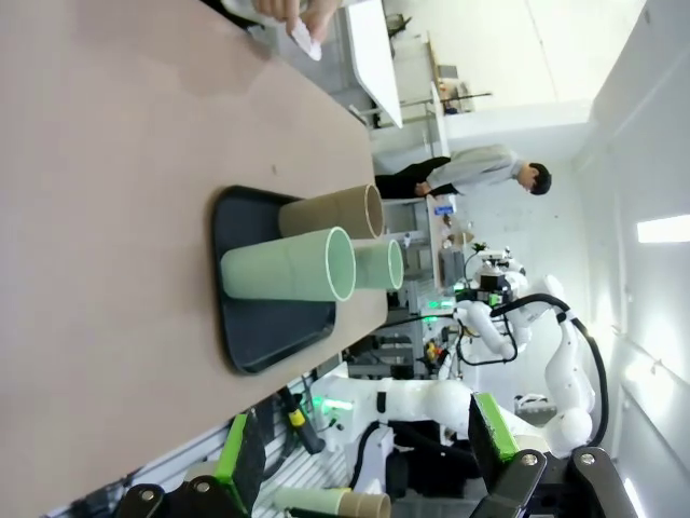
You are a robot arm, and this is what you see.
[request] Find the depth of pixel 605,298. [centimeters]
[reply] 363.8 cm.
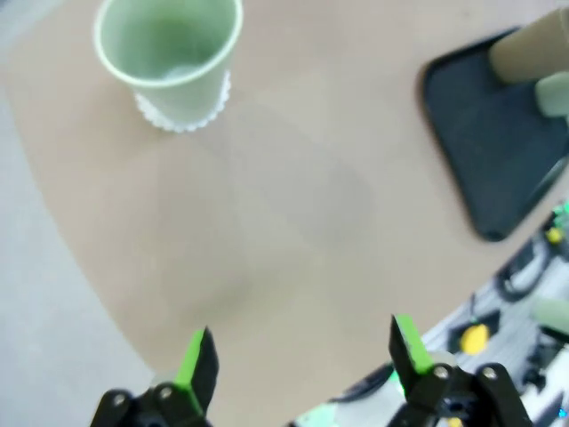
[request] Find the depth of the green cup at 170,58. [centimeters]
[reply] 26.8 cm.
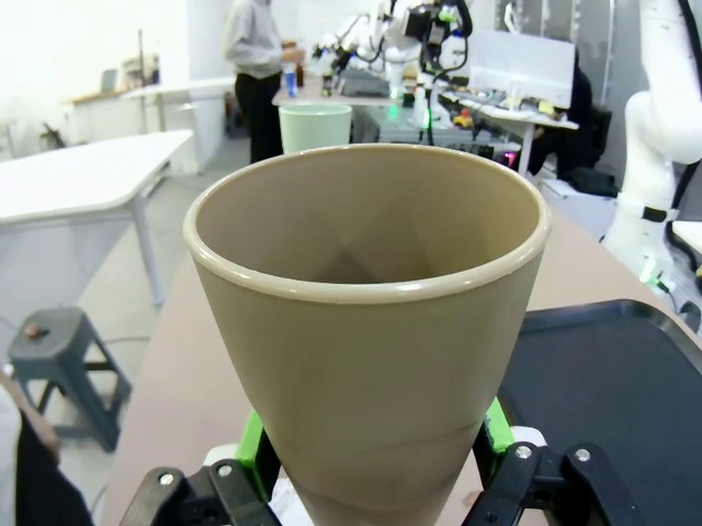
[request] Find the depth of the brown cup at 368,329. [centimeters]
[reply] 5.9 cm.
